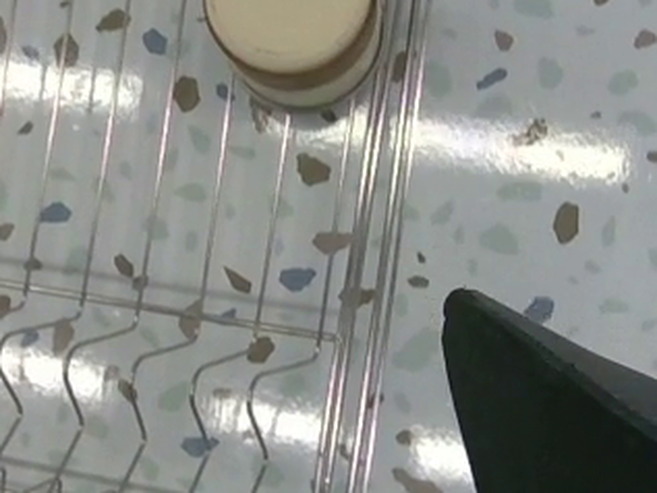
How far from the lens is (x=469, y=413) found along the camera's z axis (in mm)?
140

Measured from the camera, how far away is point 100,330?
0.429 m

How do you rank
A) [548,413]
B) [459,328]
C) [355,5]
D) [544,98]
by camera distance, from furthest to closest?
[544,98] → [355,5] → [459,328] → [548,413]

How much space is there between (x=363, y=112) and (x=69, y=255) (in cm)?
17.4

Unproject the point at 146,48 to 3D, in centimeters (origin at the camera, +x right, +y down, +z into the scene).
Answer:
(-9.7, -10.6, 42.3)

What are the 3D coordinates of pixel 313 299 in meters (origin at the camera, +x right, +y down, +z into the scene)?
(-0.008, 0.027, 0.426)

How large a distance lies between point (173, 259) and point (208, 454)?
0.104 meters

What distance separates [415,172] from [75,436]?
0.228m

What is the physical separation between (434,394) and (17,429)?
0.734ft

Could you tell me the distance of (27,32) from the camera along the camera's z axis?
424 millimetres

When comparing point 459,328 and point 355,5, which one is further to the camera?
point 355,5

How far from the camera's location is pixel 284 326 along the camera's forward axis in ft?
1.400

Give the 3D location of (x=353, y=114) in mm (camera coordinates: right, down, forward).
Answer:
(12, -67, 421)

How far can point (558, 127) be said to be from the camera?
1.382ft

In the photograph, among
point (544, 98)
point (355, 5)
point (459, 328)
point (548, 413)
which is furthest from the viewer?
point (544, 98)

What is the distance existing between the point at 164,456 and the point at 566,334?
0.705 ft

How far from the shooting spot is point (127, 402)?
430 mm

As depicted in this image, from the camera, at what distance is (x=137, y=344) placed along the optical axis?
0.429 meters

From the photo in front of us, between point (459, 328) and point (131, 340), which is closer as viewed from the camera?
point (459, 328)

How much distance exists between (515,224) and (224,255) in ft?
0.483

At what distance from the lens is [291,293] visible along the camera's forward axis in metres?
0.426

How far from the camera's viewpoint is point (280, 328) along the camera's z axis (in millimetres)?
426

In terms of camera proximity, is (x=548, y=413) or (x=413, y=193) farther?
(x=413, y=193)
